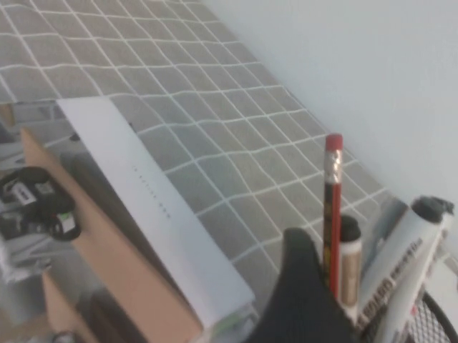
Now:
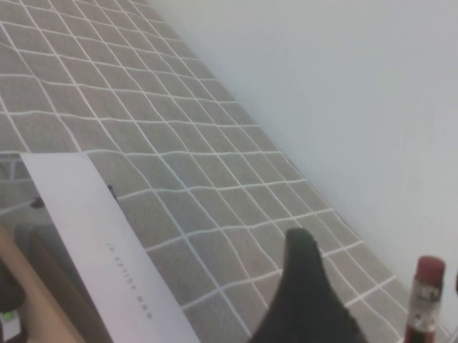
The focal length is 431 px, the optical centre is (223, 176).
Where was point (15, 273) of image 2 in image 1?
[66, 188]
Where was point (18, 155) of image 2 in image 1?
[54, 101]
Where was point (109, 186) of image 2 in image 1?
[129, 123]
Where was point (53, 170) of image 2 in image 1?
[83, 111]
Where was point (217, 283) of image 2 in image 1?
[223, 195]
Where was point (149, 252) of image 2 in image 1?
[166, 174]
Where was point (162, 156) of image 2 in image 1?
[173, 96]
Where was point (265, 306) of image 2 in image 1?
[264, 212]
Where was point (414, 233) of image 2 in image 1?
[402, 149]
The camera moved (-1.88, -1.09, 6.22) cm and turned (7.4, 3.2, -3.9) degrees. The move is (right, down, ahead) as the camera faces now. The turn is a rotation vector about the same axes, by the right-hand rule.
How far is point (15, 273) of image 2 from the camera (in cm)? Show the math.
Same point in image 1: (66, 188)
Lens distortion: small
Corrected for the turn = (66, 188) rotated by (-7.4, -3.2, 3.9) degrees = (34, 233)
Parallax in y = 233 - 273 = -40 px
Pixels from centre = 233 - 176 = 57 px
Depth = (focal length × move down - pixels from centre × move ahead) / parallax = (431 × (-1.09) - 57 × 6.22) / (-40) = (-469.79 - 354.54) / (-40) = -824.33 / (-40) = 20.6 cm
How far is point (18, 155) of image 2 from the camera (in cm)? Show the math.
Same point in image 1: (54, 101)
Lens distortion: small
Corrected for the turn = (54, 101) rotated by (-7.4, -3.2, 3.9) degrees = (32, 144)
Parallax in x = 32 - 18 = 14 px
Pixels from centre = 32 - 223 = -191 px
Depth = (focal length × move right - pixels from centre × move ahead) / parallax = (431 × (-1.88) - (-191) × 6.22) / 14 = (-810.28 - (-1188.02)) / 14 = 377.74 / 14 = 27.0 cm
